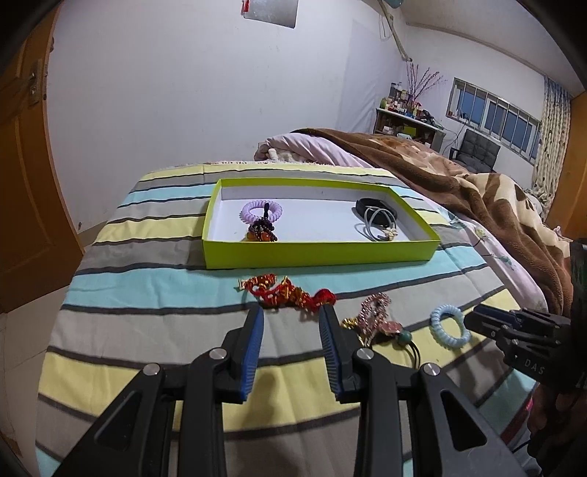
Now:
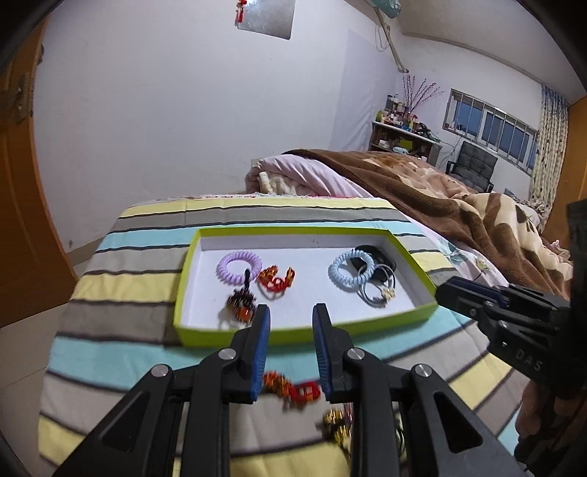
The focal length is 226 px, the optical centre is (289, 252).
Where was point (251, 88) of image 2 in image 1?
[257, 74]
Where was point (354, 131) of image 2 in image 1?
[359, 118]
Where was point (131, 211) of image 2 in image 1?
[151, 175]
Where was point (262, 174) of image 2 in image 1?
[271, 151]
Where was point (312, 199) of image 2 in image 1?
[319, 165]
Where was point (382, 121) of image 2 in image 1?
[385, 108]
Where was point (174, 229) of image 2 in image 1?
[194, 186]
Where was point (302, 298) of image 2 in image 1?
[313, 233]
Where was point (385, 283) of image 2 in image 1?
[388, 228]
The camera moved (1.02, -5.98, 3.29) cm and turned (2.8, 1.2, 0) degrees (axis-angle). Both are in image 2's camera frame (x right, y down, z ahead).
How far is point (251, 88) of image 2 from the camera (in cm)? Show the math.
Match in image 1: (257, 74)
Lens distortion: too large to triangulate
Estimated depth ≈ 108.5 cm
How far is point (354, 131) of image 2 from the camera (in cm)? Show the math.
Match in image 1: (359, 118)
Lens distortion: too large to triangulate
Estimated depth ≈ 192.6 cm
